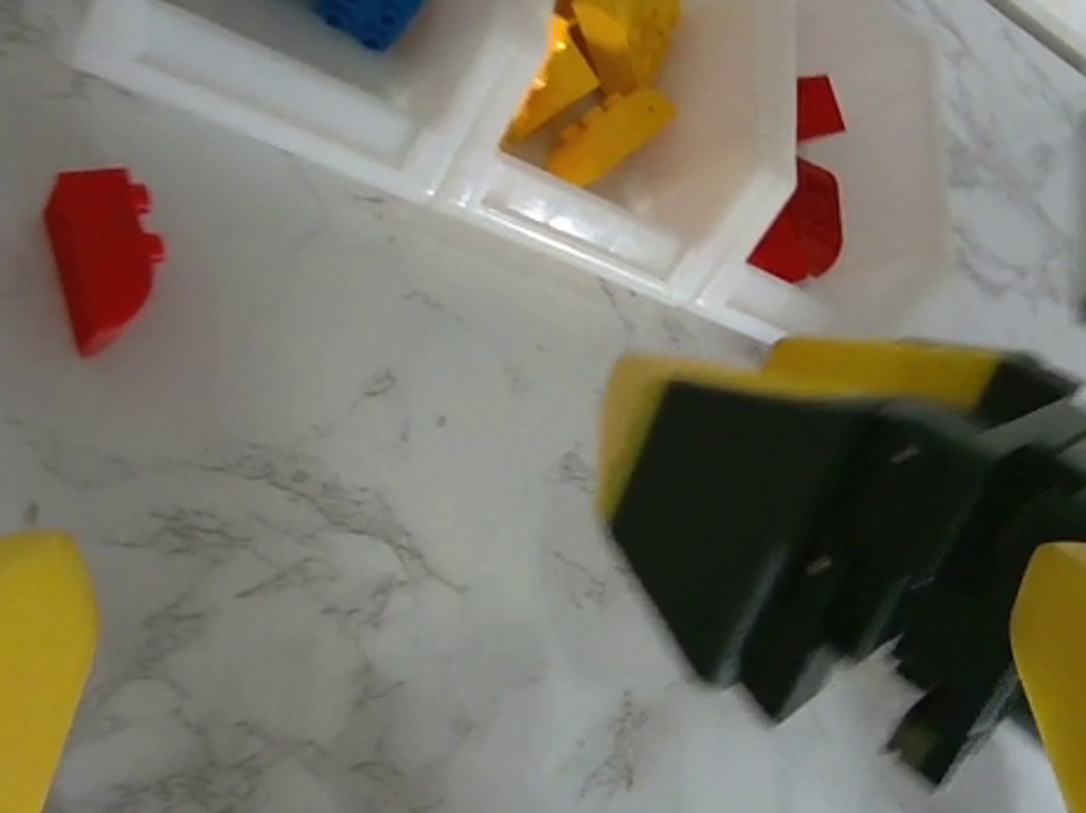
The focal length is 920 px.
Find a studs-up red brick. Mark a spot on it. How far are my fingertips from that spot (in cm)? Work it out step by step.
Where the fingertips would meet: at (553, 586), depth ≈ 9.5 cm
Studs-up red brick: at (106, 254), depth ≈ 25.8 cm
Ahead = object depth − fingertip depth = 25.8 − 9.5 = 16.3 cm
Right of the fingertips ≈ -12.4 cm
Down from the fingertips ≈ -4.2 cm
Distance = √(ahead² + right² + down²) = √(16.3² + (-12.4)² + (-4.2)²) = 20.9 cm
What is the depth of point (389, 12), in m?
0.340
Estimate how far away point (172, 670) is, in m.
0.266
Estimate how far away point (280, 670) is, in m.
0.283
